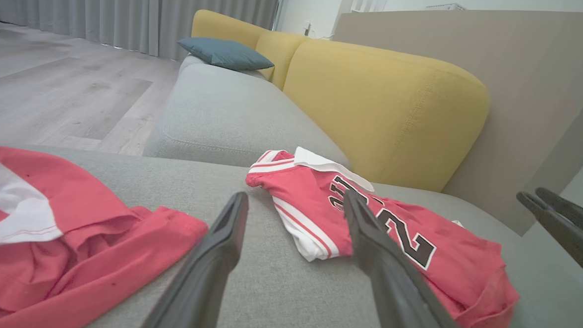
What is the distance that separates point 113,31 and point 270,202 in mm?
3744

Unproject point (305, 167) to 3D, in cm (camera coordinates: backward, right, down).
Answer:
(-35.2, 2.0, 0.6)

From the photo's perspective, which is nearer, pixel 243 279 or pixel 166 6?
pixel 243 279

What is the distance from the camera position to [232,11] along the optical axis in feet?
10.614

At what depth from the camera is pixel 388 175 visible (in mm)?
711

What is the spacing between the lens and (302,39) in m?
1.604

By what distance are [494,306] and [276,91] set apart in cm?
126.4

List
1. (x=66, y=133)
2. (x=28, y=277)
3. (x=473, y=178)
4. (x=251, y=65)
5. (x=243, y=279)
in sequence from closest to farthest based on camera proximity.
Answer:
(x=28, y=277)
(x=243, y=279)
(x=473, y=178)
(x=66, y=133)
(x=251, y=65)

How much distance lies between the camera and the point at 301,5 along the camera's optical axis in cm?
248.8

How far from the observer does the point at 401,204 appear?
1.416 feet

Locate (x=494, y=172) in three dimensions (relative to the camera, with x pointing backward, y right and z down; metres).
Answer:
(-0.701, 0.607, 0.025)

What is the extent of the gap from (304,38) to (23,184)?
1662mm

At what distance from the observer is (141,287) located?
188mm

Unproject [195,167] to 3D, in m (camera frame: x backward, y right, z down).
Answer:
(-0.390, -0.154, 0.006)

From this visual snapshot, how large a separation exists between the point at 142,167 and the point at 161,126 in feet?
0.909

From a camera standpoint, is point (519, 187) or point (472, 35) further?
point (472, 35)

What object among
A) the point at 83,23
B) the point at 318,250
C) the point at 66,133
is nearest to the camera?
the point at 318,250

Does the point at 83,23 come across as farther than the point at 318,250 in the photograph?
Yes

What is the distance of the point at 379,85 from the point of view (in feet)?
2.460

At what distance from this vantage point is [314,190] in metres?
0.321

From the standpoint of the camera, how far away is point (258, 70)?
1744mm

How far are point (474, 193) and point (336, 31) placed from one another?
1.455m

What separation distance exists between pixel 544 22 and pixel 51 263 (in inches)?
42.72
